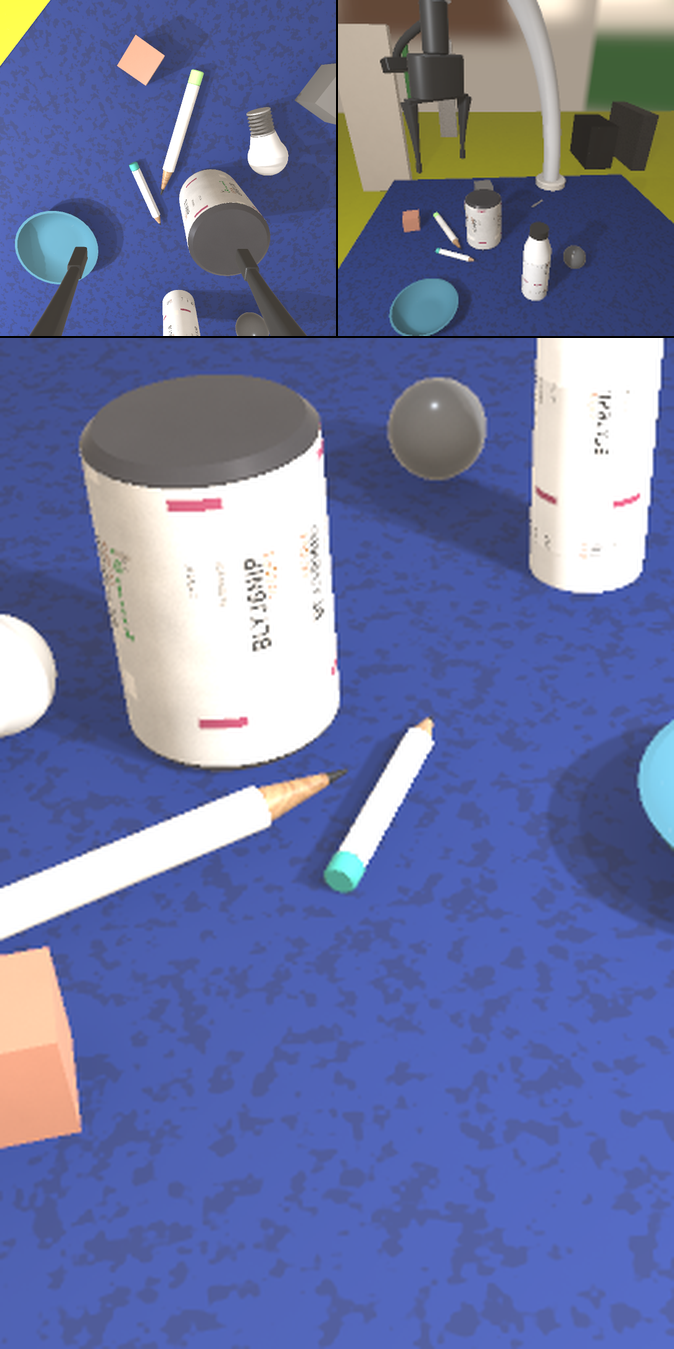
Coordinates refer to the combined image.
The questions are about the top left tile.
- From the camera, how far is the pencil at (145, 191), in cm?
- 35.5 cm
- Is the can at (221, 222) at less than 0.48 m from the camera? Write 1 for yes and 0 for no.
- 1
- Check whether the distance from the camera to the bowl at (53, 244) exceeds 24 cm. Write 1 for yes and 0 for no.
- 1
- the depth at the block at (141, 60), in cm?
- 29.0 cm
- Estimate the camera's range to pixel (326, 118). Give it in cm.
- 32.5 cm
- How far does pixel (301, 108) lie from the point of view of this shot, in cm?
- 34.5 cm
